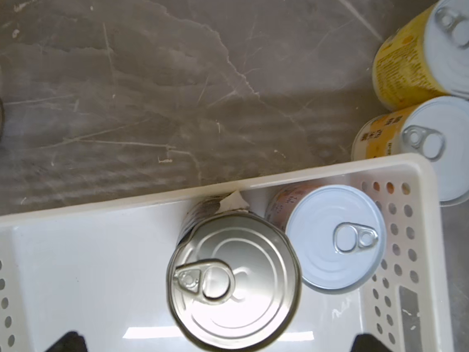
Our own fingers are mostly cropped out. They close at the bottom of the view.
For the tool tip to get to the narrow can located at (454, 52), move it 17.5 centimeters right, 8.1 centimeters up and 16.1 centimeters forward.
The distance separating the white basket located at (80, 259) from the fingertips is 19.6 centimeters.
To be level with the wide can located at (232, 268), the gripper must still advance 5.5 centimeters.
The left/right displacement of the wide can located at (232, 268) relative to the tool tip is 1.0 centimeters right.
